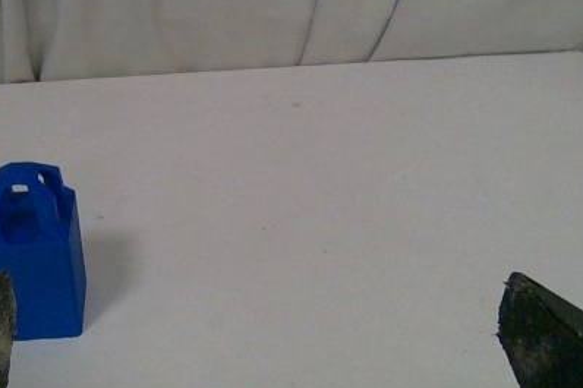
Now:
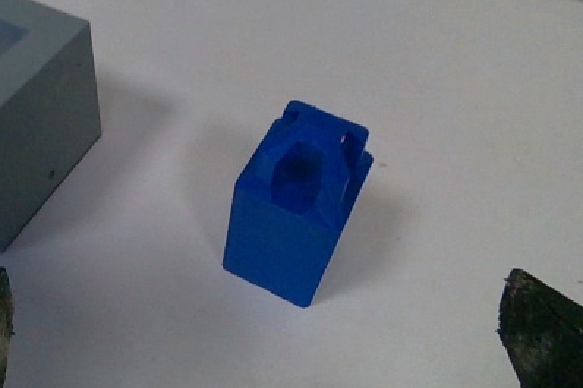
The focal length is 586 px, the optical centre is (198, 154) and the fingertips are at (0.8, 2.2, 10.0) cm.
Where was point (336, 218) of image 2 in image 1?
[60, 232]
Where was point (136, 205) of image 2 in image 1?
out of view
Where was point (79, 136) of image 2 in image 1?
out of view
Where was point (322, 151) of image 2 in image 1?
[27, 185]
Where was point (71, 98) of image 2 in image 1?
out of view
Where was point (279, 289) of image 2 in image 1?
[51, 330]
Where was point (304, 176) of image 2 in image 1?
[25, 220]
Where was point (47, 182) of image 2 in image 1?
out of view
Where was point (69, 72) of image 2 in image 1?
out of view
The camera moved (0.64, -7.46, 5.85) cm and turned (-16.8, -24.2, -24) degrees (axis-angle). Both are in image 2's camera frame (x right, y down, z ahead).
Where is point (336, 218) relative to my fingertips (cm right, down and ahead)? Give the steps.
Same point in image 1: (60, 232)
Lens distortion: small
Without the rotation = (60, 232) rotated by (16.8, 24.2, 24) degrees = (322, 51)
Shift in y = 51 − 218 = -167 px
Pixels from centre = 51 − 154 = -103 px
Depth = (focal length × move down − pixels from centre × move ahead) ÷ shift = (586 × (-7.46) − (-103) × 5.85) ÷ (-167) = (-4371.56 − (-602.55)) ÷ (-167) = -3769.01 ÷ (-167) = 22.6 cm
Right of the camera = (x − centre x) × depth ÷ focal length = (336 − 198) × 22.6 ÷ 586 = 5.3 cm
Down from the camera = (y − centre y) × depth ÷ focal length = (218 − 154) × 22.6 ÷ 586 = 2.5 cm
Offset = (right, down, depth) − fingertips = (5.3, 2.5, 22.6) − (0.8, 2.2, 10.0) = (4.5, 0.3, 12.6) cm
Would the fingertips close on that exact spot? no
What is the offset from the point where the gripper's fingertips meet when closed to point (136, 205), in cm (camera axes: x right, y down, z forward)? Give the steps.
Same point in image 1: out of view, so can't triangulate
Depth ≈ 30.9 cm
Right of the camera = (x − centre x) × depth ÷ focal length = (136 − 198) × 30.9 ÷ 586 = -3.3 cm
Down from the camera = (y − centre y) × depth ÷ focal length = (205 − 154) × 30.9 ÷ 586 = 2.7 cm
Offset = (right, down, depth) − fingertips = (-3.3, 2.7, 30.9) − (0.8, 2.2, 10.0) = (-4.1, 0.5, 20.9) cm
Would the fingertips close on that exact spot? no
